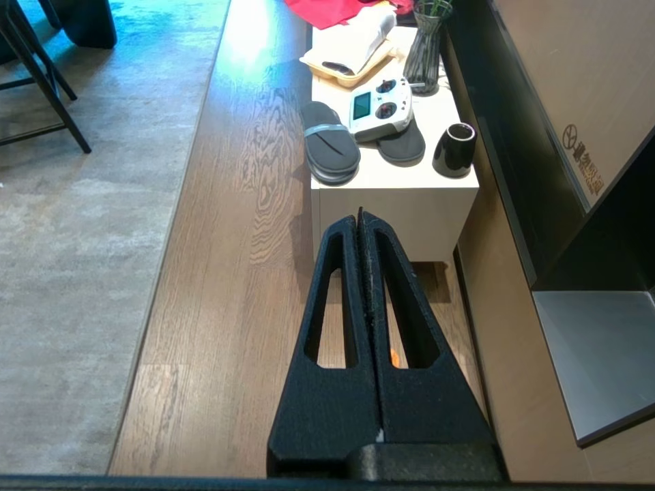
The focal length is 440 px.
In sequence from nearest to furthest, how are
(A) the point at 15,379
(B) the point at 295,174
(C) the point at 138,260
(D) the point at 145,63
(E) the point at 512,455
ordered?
(E) the point at 512,455
(A) the point at 15,379
(C) the point at 138,260
(B) the point at 295,174
(D) the point at 145,63

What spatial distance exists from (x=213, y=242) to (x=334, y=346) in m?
0.526

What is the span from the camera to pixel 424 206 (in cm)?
106.2

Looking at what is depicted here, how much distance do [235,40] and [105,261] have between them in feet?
4.404

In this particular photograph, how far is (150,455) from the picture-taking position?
1.030m

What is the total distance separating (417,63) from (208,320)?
0.917m

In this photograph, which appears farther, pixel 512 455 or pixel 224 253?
pixel 224 253

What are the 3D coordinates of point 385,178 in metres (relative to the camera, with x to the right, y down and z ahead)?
(0.130, -0.157, 1.013)

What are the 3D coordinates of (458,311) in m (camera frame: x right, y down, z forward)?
(0.372, 0.190, 1.263)

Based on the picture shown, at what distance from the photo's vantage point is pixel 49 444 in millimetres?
1038

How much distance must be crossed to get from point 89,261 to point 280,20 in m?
1.599

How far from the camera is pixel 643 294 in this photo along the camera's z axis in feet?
2.947

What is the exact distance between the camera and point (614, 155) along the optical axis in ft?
2.181

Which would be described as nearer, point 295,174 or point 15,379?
point 15,379

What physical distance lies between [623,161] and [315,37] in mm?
1043

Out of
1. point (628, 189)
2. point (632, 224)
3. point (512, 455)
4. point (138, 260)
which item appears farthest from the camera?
point (138, 260)

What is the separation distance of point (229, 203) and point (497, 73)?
0.913 m

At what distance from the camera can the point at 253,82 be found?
6.326ft

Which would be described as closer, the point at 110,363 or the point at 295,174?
the point at 110,363

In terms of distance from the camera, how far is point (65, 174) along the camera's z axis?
157.3 centimetres

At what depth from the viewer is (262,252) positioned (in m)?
1.380

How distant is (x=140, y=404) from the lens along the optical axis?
110.1cm

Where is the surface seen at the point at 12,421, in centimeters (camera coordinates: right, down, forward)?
(-79.3, 44.2, 107.1)
